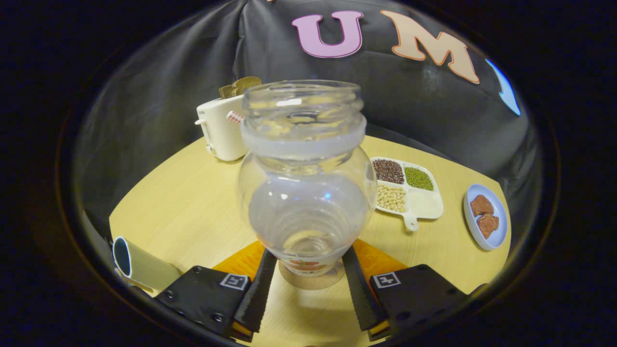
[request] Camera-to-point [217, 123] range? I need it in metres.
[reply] 0.267 metres
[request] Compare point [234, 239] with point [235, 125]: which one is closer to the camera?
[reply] Point [234, 239]
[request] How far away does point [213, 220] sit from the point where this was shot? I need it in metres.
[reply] 0.233 metres
